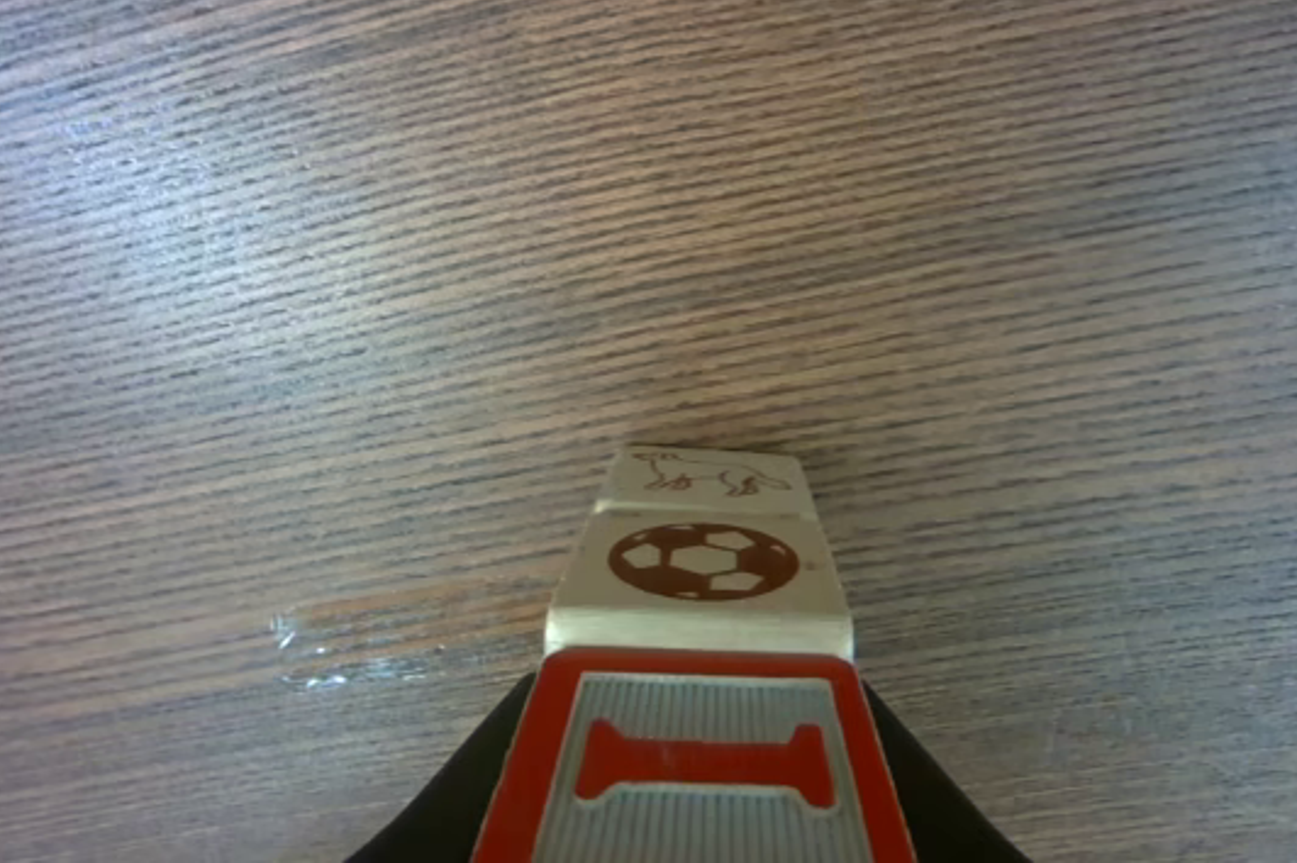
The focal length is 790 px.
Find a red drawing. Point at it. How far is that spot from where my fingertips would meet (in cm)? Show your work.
Where the fingertips would meet: pixel (693, 712), depth ≈ 9.5 cm
Red drawing: pixel (698, 561), depth ≈ 9.8 cm
Forward = object depth − fingertip depth = 9.8 − 9.5 = 0.3 cm
Right of the fingertips ≈ 0.1 cm
Down from the fingertips ≈ -1.7 cm
Straight-line distance = √(forward² + right² + down²) = √(0.3² + 0.1² + (-1.7)²) = 1.7 cm
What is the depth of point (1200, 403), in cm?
13.1
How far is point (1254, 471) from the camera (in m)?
0.134
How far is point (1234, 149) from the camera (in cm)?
12.1
